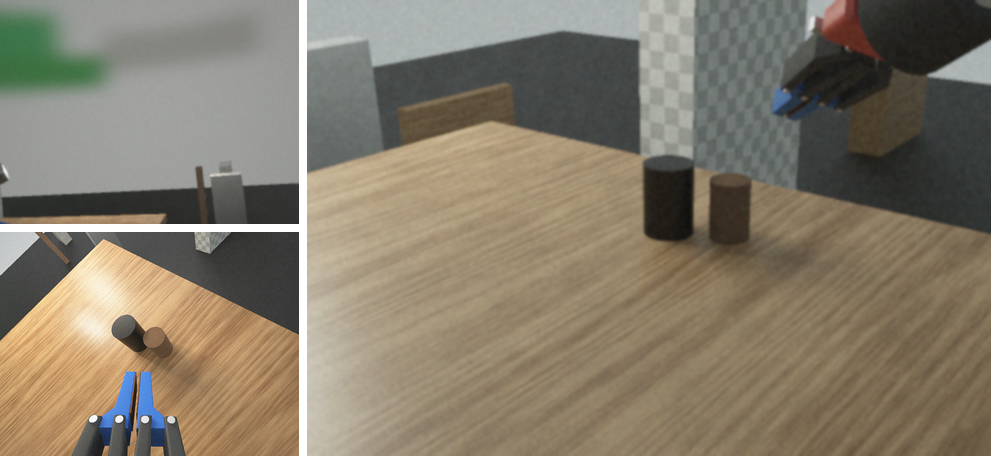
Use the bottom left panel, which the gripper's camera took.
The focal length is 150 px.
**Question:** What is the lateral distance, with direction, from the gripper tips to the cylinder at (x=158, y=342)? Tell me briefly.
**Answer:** From here, 2.3cm to the right.

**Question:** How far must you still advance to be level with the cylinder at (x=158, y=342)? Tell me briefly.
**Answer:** The cylinder at (x=158, y=342) is 11.3cm ahead.

